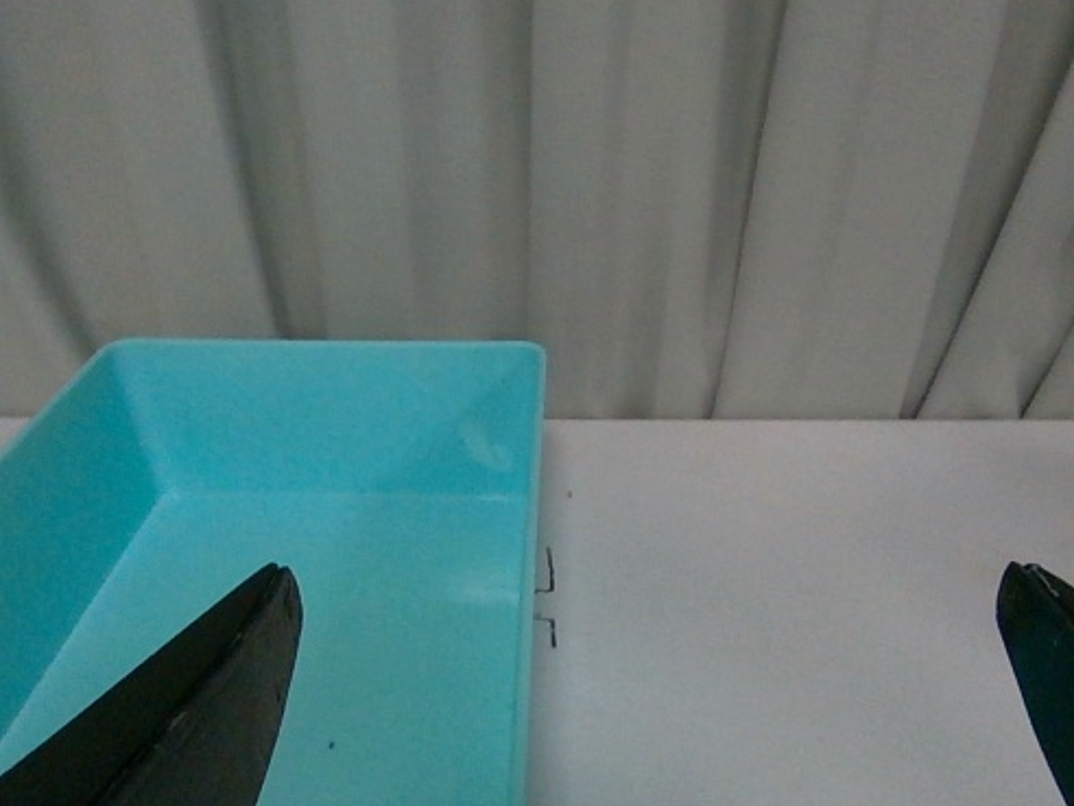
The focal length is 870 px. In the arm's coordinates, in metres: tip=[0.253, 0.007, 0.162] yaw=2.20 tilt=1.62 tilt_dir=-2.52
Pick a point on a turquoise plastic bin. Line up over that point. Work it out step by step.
Turquoise plastic bin: at (297, 507)
Going straight down, the gripper lands: below the picture
Error right in the picture: about -0.153 m
Error up in the picture: about 0.339 m
Picture right, in the arm's axes = (cos(yaw), sin(yaw)) = (cos(2.20), sin(2.20)) = (-0.589, 0.808)
Picture up, in the arm's axes = (-sin(yaw), cos(yaw)) = (-0.808, -0.589)
Move = error right * picture right + error up * picture up = -0.153 * (-0.589, 0.808) + 0.339 * (-0.808, -0.589) = (-0.184, -0.323) m
New position = tip + move = (0.253, 0.007) + (-0.184, -0.323) = (0.069, -0.316) m
Distance to move = sqrt((-0.184)^2 + (-0.323)^2) = 0.372 m
Lined up already (within 0.02 m)? 0.372 >= 0.02, so no
